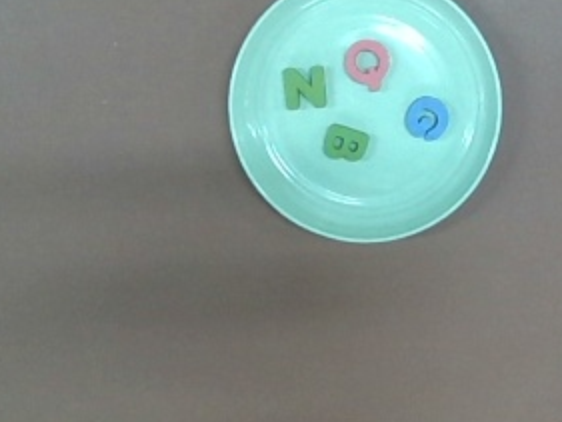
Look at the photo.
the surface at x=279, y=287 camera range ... 0.620m
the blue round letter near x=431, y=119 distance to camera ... 0.567m
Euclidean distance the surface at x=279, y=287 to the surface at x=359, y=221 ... 0.087m
